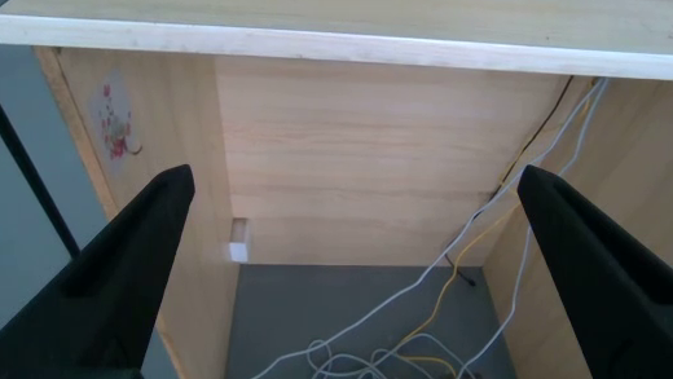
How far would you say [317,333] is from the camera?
1.166 metres

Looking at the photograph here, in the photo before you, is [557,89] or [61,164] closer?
[557,89]

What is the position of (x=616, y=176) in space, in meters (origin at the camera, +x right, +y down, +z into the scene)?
(0.539, -0.024, 0.833)

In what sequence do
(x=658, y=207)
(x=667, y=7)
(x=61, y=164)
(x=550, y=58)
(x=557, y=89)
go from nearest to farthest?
(x=550, y=58) < (x=667, y=7) < (x=658, y=207) < (x=557, y=89) < (x=61, y=164)

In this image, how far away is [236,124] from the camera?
36.38 inches

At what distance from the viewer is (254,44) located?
0.828 ft

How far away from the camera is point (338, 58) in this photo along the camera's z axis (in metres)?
0.265

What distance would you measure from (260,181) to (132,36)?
0.806 m

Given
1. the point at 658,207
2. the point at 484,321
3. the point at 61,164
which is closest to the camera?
the point at 658,207

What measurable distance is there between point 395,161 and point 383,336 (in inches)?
19.39

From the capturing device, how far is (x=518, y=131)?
99.1cm

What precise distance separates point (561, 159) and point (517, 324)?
46.3 centimetres

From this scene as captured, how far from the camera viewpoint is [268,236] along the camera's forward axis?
1198 mm

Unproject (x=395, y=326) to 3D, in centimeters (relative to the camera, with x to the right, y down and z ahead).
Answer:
(16.6, 38.5, 119.8)

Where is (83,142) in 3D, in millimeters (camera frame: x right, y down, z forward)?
(-193, -35, 326)

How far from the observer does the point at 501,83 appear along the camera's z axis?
89.9 cm

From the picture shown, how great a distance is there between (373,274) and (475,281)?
31.3cm

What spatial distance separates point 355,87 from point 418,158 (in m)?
0.255

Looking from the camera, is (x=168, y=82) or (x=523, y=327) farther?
(x=523, y=327)

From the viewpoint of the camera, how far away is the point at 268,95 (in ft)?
2.886

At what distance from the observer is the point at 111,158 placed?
0.363m

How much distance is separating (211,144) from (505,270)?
0.876m

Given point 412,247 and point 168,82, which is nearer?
point 168,82
